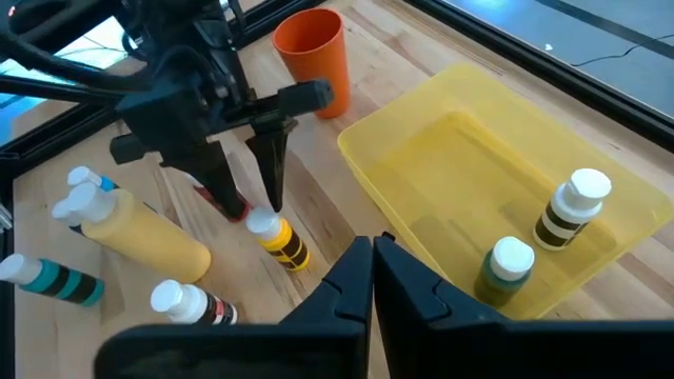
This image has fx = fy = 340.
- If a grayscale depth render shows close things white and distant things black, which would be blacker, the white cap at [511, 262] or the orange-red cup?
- The orange-red cup
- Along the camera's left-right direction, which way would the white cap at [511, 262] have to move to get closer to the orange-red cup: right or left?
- Left
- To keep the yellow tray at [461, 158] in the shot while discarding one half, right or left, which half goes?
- Left
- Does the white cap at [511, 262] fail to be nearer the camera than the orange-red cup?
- No
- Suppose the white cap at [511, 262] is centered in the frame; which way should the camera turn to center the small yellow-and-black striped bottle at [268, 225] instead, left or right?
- Left
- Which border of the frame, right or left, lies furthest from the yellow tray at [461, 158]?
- Left
